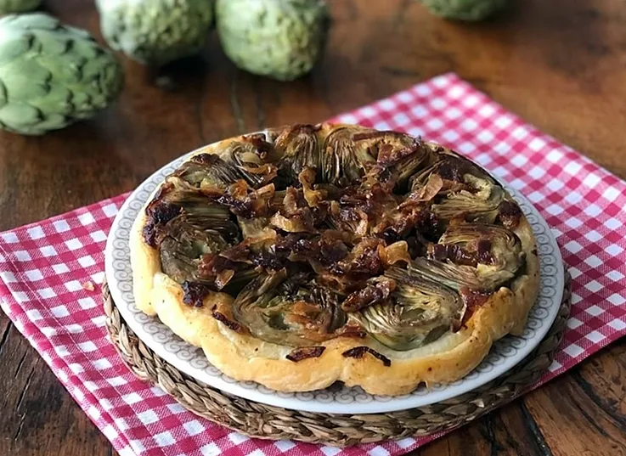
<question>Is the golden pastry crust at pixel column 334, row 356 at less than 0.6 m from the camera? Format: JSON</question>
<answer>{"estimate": false}</answer>
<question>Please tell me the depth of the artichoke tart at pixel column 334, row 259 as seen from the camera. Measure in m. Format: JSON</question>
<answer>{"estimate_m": 0.838}</answer>
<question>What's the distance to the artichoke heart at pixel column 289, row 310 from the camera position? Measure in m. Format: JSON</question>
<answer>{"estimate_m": 0.808}</answer>
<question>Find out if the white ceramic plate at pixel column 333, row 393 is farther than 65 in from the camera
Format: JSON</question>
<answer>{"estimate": false}</answer>
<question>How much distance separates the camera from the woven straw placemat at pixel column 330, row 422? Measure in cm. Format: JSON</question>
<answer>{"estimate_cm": 80.4}</answer>
